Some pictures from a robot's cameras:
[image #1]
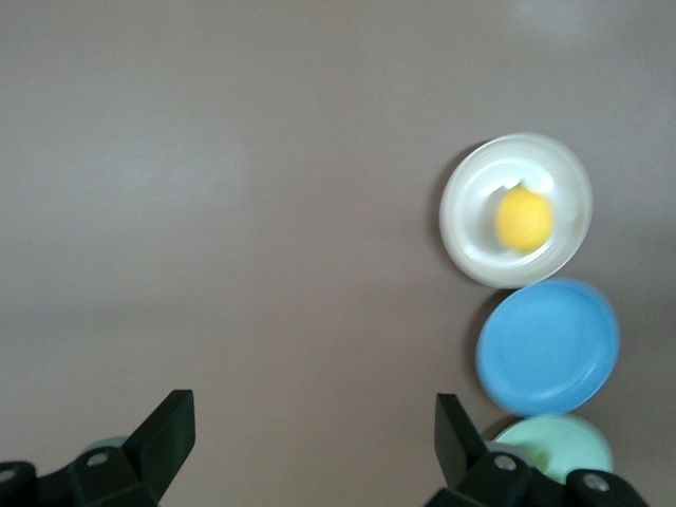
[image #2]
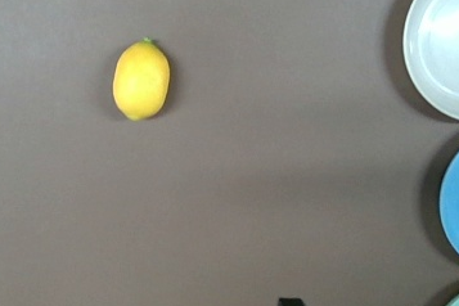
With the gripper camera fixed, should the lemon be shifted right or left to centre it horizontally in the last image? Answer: right
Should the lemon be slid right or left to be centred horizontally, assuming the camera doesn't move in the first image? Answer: left
